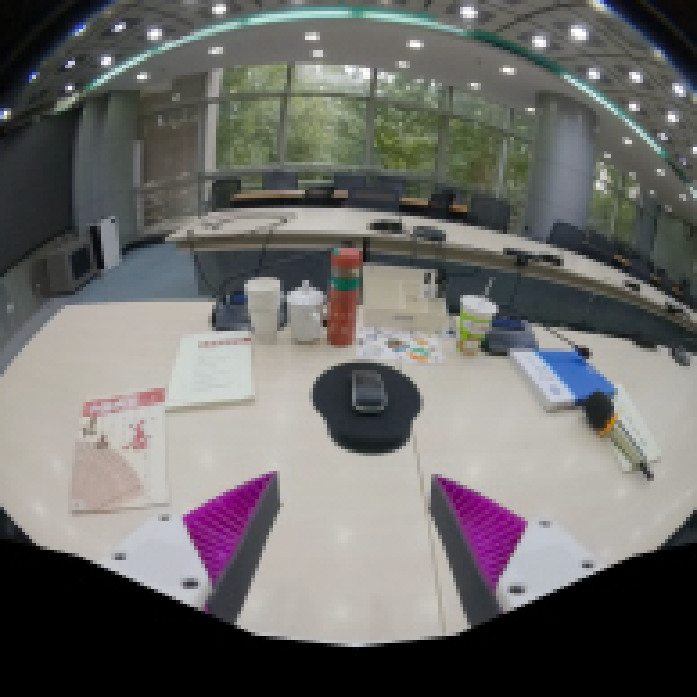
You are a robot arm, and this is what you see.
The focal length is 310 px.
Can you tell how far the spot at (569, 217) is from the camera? 316.1 cm.
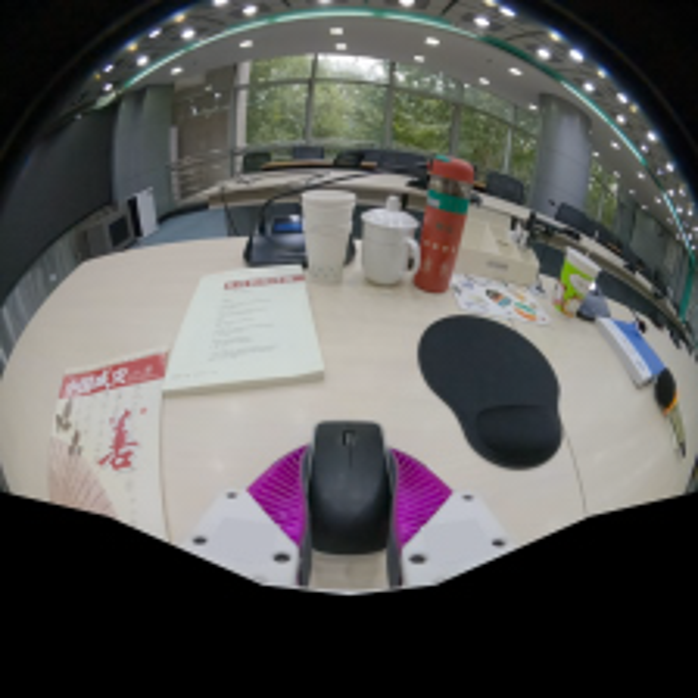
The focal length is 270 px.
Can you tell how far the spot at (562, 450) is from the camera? 21.7 cm.
